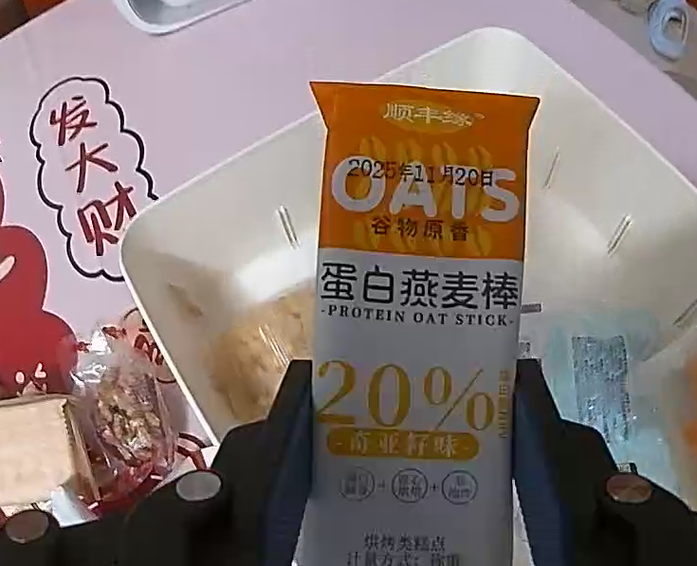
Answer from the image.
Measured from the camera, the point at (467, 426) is 0.109 m away.
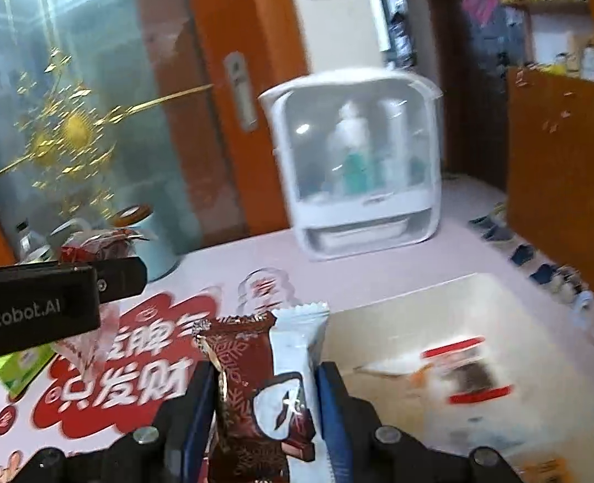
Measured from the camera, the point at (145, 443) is 0.065 m away.
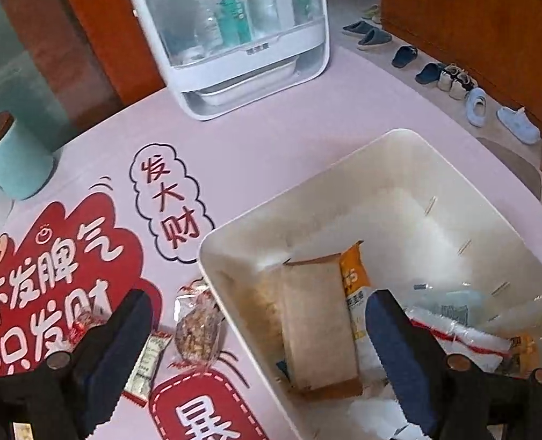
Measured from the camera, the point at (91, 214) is 0.428 m away.
